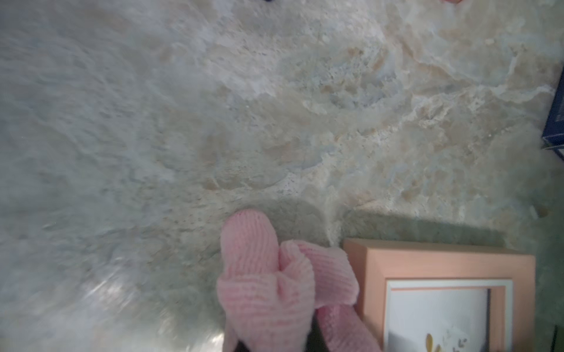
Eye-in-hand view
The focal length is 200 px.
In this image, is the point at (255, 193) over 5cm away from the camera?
yes
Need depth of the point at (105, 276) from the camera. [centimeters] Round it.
Estimated at 9cm.
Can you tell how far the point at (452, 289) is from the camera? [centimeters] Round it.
Somewhere near 13cm.
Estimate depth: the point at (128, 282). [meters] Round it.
That's 0.10m.
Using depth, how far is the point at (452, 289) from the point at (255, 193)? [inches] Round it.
Straight line: 5in.
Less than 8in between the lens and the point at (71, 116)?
yes
